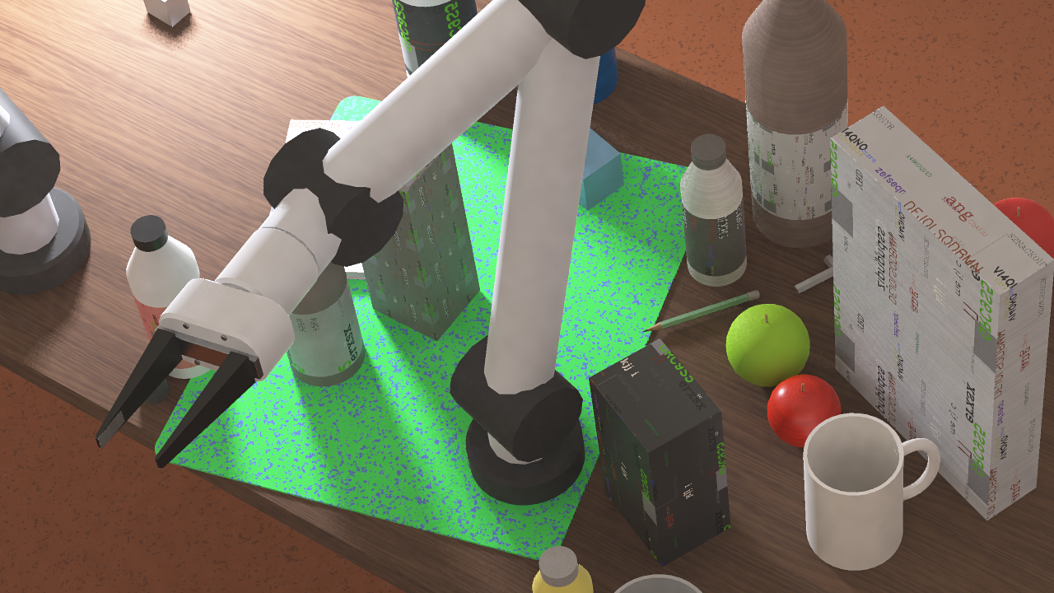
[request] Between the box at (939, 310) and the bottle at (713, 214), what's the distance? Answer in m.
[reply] Somewhere around 0.30 m.
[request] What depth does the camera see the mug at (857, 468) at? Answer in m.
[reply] Somewhere near 2.22 m.
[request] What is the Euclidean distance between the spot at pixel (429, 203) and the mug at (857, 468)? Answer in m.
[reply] About 0.42 m.
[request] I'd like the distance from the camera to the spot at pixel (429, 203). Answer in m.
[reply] The depth is 2.27 m.
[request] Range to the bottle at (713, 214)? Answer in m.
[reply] Roughly 2.32 m from the viewpoint.
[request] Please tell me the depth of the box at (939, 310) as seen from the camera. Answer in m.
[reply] The depth is 2.08 m.
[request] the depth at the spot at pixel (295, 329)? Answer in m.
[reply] Depth: 2.31 m.
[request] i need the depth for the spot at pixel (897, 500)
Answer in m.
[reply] Somewhere near 2.15 m.
